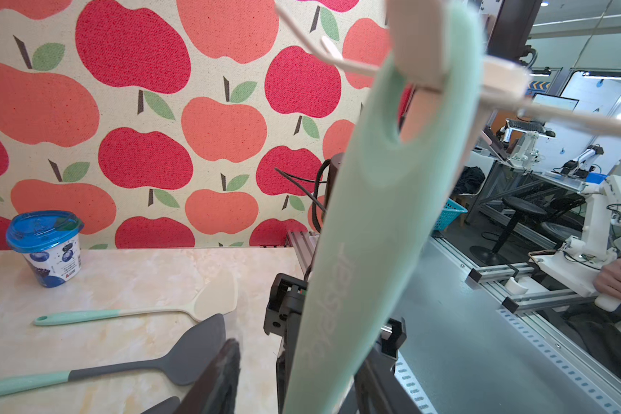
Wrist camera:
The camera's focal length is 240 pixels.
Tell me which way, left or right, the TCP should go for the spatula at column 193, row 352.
left

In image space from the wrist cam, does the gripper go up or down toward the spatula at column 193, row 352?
down

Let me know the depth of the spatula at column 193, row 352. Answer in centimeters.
36.9

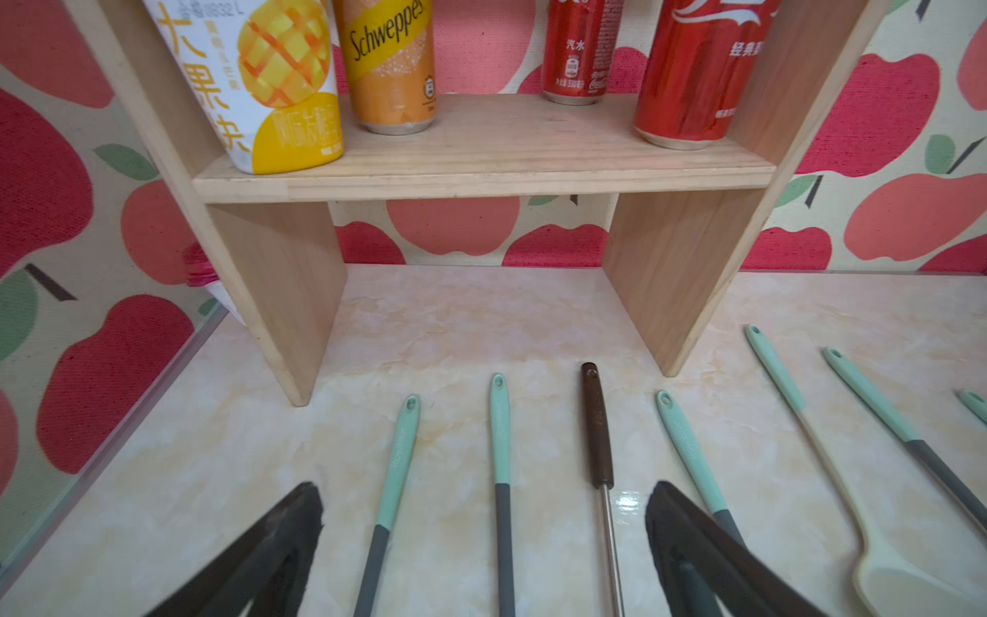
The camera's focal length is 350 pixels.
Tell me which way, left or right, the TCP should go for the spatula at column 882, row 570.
right

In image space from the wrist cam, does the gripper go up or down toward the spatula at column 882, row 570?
down

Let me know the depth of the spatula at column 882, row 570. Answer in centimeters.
25.1

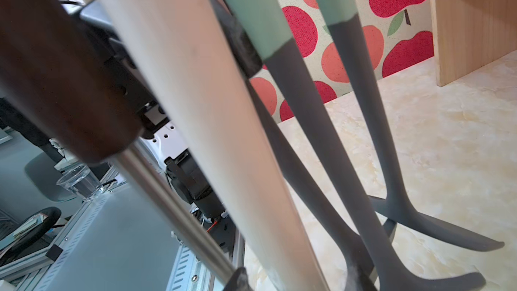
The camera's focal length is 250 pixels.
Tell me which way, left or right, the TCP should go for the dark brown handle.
left

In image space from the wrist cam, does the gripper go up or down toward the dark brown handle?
up

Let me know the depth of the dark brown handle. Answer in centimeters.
4.4

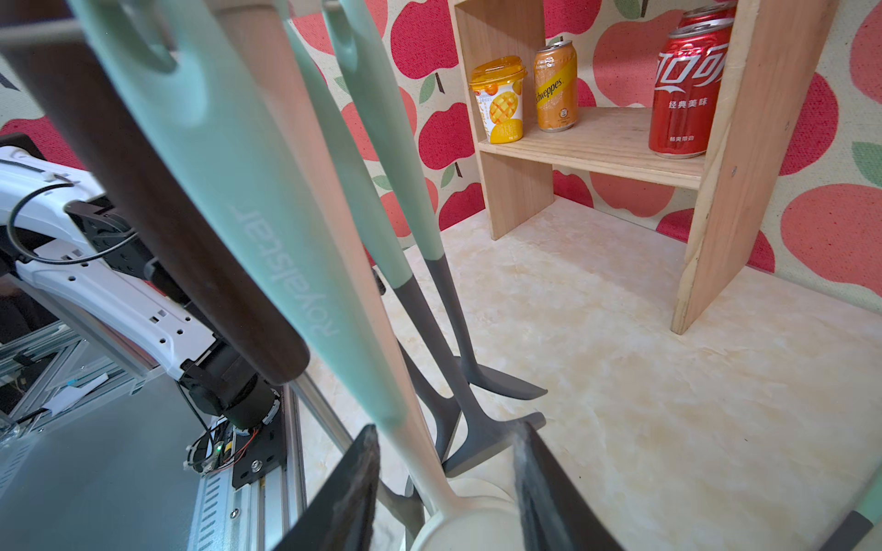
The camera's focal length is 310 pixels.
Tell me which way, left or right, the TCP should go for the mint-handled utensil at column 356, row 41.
left

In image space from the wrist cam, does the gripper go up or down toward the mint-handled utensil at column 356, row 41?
up

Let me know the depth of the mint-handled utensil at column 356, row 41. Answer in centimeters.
9.3

